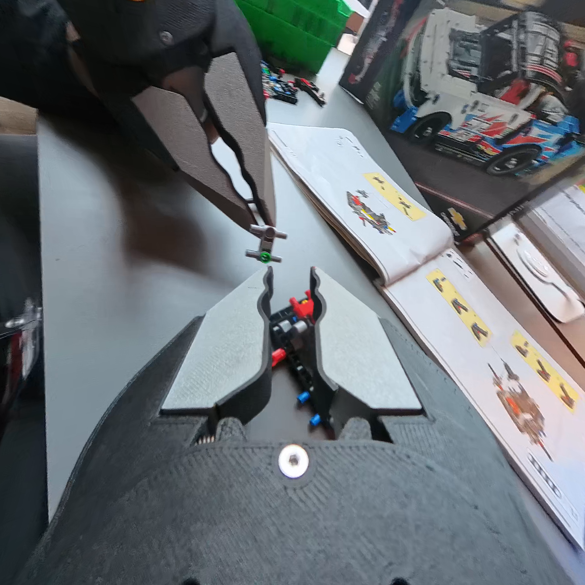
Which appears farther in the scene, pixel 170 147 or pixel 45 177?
pixel 45 177

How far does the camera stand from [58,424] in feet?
0.38

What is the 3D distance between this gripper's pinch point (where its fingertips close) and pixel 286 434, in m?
0.10

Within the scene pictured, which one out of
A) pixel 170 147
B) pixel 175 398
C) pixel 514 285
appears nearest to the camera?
pixel 175 398

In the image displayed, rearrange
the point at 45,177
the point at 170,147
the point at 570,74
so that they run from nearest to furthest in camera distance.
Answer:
the point at 170,147, the point at 45,177, the point at 570,74

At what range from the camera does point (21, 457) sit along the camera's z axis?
0.17 metres

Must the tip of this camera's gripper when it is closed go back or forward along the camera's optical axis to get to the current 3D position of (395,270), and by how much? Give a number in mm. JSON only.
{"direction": "forward", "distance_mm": 107}

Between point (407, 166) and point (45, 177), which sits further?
point (407, 166)

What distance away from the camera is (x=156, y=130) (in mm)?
139

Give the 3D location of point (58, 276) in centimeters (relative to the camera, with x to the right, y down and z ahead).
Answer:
(-13.8, -1.0, 14.5)

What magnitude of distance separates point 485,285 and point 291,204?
12.28 inches

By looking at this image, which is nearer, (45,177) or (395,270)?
(45,177)

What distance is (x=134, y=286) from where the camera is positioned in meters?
0.16

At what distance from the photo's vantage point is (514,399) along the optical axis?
254 millimetres

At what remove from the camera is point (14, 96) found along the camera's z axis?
0.19m

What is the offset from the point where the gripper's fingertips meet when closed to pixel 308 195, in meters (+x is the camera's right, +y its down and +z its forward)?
(0.019, -0.099, 0.132)

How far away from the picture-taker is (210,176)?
150mm

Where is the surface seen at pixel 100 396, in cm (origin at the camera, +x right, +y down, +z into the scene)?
(-9.9, 5.4, 12.7)

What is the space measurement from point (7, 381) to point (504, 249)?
2.235ft

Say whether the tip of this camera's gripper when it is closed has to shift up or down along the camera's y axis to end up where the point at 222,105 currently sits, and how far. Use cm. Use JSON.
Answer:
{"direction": "up", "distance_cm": 9.5}

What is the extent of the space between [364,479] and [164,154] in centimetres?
17.4

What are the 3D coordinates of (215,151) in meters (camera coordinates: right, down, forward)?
(-0.082, -0.150, 0.260)

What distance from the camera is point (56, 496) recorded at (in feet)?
0.34

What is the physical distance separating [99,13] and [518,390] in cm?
44.0

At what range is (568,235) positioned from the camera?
0.35m

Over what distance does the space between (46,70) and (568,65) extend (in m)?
0.50

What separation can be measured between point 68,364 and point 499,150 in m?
0.50
